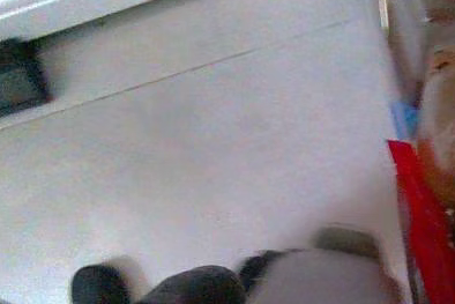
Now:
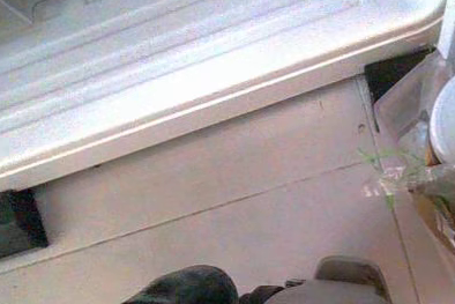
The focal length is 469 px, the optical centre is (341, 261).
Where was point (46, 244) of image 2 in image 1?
[53, 97]
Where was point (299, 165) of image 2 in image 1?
[291, 22]
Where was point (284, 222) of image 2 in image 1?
[278, 73]
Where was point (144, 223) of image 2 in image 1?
[148, 76]
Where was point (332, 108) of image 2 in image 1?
out of view
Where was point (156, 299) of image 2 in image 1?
on the gripper
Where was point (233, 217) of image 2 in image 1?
[231, 70]
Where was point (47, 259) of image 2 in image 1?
[54, 112]
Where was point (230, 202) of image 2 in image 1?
[228, 56]
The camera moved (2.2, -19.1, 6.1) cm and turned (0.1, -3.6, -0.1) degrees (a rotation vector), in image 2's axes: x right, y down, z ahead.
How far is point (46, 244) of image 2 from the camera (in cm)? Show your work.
In image 1: (53, 97)
Lens distortion: small
Corrected for the turn = (53, 97) rotated by (-0.1, 3.6, 0.1) degrees = (93, 103)
Disparity in y = 103 - 244 = -141 px
Pixels from centre = 103 - 261 = -158 px
Depth = (focal length * move down - pixels from centre * move ahead) / disparity = (469 * (-19.1) - (-158) * 6.1) / (-141) = (-8957.9 - (-963.8)) / (-141) = -7994.1 / (-141) = 56.7 cm
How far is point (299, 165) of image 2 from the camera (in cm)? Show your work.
In image 1: (291, 22)
Lens distortion: small
Corrected for the turn = (291, 22) rotated by (-0.1, 3.6, 0.1) degrees = (321, 24)
Disparity in y = 24 - 165 = -141 px
Pixels from centre = 24 - 261 = -237 px
Depth = (focal length * move down - pixels from centre * move ahead) / disparity = (469 * (-19.1) - (-237) * 6.1) / (-141) = (-8957.9 - (-1445.7)) / (-141) = -7512.2 / (-141) = 53.3 cm
